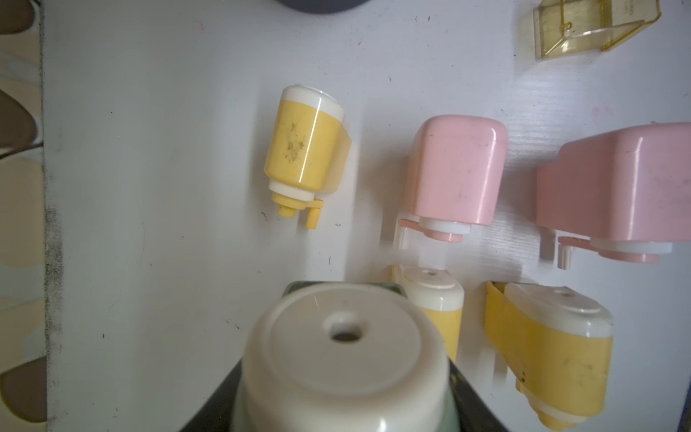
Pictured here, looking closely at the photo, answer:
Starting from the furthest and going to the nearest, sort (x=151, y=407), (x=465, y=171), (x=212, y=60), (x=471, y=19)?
(x=151, y=407)
(x=212, y=60)
(x=471, y=19)
(x=465, y=171)

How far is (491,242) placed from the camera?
0.726 feet

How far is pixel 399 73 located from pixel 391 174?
3.40 inches

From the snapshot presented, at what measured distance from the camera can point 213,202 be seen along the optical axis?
262 millimetres

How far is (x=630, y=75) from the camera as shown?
0.639 ft

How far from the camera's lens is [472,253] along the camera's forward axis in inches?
8.84

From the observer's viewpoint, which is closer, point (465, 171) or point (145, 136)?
point (465, 171)

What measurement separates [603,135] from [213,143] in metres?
0.318

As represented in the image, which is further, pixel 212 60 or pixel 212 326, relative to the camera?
pixel 212 326

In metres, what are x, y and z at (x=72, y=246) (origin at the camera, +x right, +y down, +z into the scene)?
(-0.340, 0.036, 0.299)

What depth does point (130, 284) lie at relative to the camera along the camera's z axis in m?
0.289

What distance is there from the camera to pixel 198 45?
9.90 inches

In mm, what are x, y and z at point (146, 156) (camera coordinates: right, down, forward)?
(-225, -62, 272)

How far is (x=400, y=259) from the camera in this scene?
0.235 metres

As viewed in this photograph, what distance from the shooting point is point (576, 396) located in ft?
0.471

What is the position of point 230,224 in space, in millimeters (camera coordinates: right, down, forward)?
(-123, 9, 261)

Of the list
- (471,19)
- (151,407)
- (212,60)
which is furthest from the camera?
(151,407)

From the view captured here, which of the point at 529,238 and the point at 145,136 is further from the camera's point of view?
the point at 145,136

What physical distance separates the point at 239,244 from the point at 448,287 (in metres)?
0.210

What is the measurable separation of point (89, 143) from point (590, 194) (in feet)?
1.576

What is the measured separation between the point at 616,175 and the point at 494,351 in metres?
0.169

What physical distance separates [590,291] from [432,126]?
0.678ft

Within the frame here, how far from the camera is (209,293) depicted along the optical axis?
0.272 m
